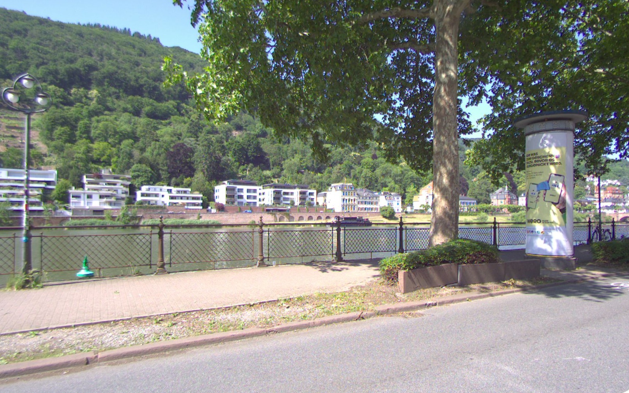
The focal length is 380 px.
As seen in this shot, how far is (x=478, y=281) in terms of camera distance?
318 inches

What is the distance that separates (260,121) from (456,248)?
590 cm

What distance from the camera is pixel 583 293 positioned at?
24.1 feet

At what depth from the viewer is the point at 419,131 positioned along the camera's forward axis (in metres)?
18.1

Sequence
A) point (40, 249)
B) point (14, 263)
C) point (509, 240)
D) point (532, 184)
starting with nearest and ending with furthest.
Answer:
point (14, 263)
point (40, 249)
point (532, 184)
point (509, 240)

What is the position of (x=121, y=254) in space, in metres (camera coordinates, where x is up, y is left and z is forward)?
(-1.23, 4.29, 8.37)

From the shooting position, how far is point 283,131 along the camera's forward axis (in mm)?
9212

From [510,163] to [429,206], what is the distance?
498 inches

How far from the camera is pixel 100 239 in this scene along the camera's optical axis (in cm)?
818

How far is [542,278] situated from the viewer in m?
8.86

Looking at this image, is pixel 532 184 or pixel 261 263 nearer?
pixel 261 263

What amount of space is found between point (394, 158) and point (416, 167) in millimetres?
1642

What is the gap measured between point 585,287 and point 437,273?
10.9ft

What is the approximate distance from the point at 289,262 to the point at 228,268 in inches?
69.6

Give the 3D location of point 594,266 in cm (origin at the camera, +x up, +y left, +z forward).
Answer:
(-193, -798, 1073)

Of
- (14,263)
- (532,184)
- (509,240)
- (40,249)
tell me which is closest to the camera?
(14,263)

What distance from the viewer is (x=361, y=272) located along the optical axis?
873 cm

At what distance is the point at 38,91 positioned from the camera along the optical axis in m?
7.37

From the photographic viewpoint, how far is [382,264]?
7376mm

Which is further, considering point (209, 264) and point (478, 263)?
point (209, 264)

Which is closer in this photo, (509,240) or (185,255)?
(185,255)

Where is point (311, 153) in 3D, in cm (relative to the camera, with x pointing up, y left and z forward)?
(117, 11, 1077)

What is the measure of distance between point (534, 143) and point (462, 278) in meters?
5.54
